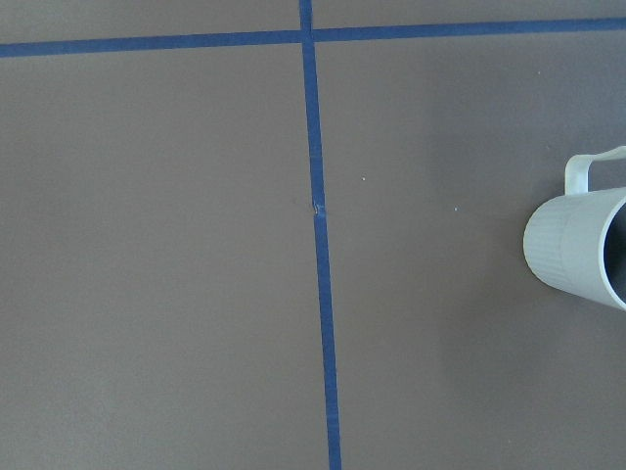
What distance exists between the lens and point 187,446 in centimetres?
36.1

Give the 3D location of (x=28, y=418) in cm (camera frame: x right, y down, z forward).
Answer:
(-22.2, 14.1, 35.2)

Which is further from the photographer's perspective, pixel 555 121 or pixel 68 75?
pixel 555 121

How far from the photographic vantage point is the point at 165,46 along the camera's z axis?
0.347 metres

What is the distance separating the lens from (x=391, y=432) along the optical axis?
37.0 cm

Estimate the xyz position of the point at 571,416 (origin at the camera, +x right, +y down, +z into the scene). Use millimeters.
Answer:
(216, 150, 379)

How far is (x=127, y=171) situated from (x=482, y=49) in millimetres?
295

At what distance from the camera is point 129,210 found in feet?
1.150

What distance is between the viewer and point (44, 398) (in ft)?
1.157

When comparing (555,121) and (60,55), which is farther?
(555,121)

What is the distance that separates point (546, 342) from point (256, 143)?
286 mm

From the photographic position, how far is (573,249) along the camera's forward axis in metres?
0.304

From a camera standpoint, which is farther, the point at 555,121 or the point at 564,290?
the point at 555,121

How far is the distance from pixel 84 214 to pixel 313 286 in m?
0.185

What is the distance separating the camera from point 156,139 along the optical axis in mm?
350

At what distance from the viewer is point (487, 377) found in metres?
0.373

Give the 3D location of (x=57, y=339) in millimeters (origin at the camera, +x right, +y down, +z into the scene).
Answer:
(-198, 79, 351)

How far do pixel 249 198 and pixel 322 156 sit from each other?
66 mm

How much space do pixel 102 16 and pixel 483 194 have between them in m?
0.326

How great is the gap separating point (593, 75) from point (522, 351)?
0.759 ft

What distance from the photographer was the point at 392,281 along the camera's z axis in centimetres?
36.5
